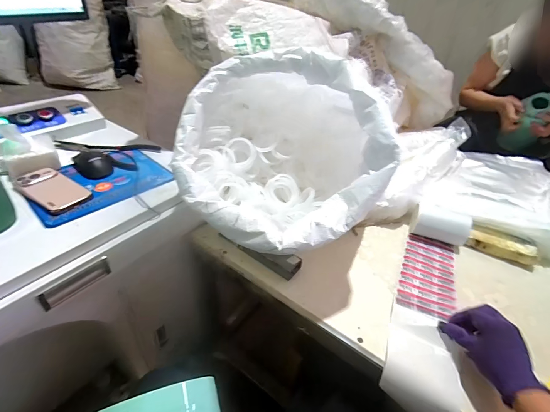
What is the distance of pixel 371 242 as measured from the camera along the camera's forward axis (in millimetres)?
703

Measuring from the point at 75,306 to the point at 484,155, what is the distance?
47.29 inches

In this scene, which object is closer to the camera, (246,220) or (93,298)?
(246,220)

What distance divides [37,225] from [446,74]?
1.043m

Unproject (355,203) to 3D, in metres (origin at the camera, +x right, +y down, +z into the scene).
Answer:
(0.122, -0.004, 0.455)

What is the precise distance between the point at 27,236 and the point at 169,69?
2.953 ft

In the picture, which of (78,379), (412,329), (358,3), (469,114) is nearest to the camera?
(412,329)

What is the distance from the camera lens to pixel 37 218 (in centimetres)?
53.0

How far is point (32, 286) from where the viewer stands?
452mm

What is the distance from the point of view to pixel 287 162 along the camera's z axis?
0.621m

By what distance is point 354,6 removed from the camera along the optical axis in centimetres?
80.6

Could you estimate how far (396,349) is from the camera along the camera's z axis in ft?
1.626

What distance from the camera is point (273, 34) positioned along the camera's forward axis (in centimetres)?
69.7

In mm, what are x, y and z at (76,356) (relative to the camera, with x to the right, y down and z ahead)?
(-615, 467, 929)

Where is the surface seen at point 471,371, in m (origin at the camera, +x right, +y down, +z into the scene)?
(0.303, 0.255, 0.460)

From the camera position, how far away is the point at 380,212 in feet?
2.407

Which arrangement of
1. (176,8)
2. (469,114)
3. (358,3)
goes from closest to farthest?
1. (176,8)
2. (358,3)
3. (469,114)

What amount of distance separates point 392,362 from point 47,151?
792 millimetres

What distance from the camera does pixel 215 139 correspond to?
0.598 m

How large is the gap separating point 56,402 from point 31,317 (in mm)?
636

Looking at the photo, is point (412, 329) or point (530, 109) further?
point (530, 109)

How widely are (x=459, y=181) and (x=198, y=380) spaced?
84.8 centimetres
